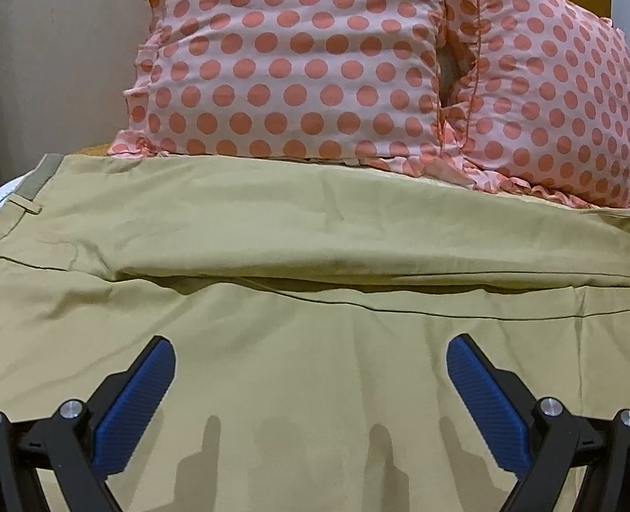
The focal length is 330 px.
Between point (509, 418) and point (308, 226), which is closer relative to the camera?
point (509, 418)

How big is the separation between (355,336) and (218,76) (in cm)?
34.9

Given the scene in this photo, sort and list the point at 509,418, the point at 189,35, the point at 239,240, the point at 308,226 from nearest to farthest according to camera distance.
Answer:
the point at 509,418 → the point at 239,240 → the point at 308,226 → the point at 189,35

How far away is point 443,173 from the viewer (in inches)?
14.74

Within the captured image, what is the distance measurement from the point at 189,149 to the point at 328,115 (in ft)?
0.62

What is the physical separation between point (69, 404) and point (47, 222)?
282 millimetres

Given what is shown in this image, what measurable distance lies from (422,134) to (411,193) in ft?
0.47

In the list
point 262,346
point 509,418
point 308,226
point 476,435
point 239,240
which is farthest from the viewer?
point 308,226

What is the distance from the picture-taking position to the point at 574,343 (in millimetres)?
169

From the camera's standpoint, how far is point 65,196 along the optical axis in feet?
0.93

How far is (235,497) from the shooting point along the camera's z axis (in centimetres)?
10.2

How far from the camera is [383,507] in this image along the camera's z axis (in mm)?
102

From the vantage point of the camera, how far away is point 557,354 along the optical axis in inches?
6.41

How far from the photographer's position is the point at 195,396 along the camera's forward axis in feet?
0.45

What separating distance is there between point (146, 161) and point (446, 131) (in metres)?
0.40

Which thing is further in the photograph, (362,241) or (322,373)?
(362,241)

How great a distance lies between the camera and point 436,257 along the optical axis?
21.2cm

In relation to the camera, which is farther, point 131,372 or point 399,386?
point 399,386

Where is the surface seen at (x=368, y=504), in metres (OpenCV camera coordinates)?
(0.022, 0.100, 0.103)

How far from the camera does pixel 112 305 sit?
0.574ft

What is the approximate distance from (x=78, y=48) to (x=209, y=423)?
64.5 cm

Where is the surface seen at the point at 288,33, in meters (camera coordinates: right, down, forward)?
(-0.032, -0.273, 0.336)

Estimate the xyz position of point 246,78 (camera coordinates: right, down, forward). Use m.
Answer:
(-0.084, -0.216, 0.354)
